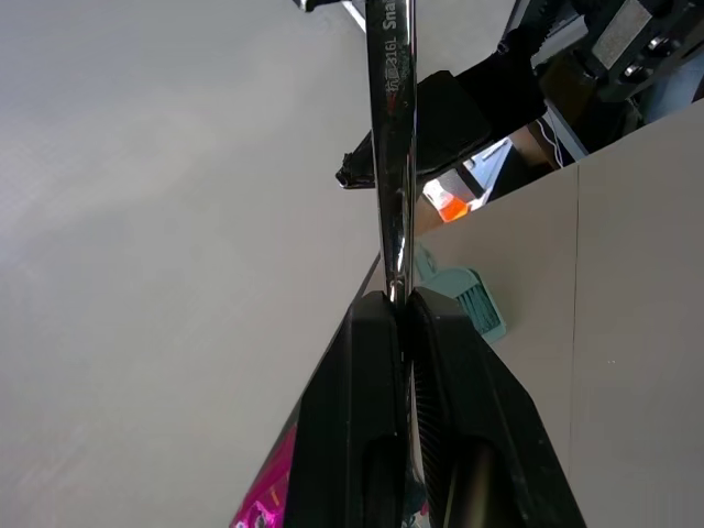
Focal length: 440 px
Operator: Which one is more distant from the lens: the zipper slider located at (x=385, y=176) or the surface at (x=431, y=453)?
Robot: This image doesn't seem to have a zipper slider in it.
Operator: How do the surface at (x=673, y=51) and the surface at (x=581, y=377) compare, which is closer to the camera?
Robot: The surface at (x=673, y=51), it seems.
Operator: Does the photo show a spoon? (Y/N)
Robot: Y
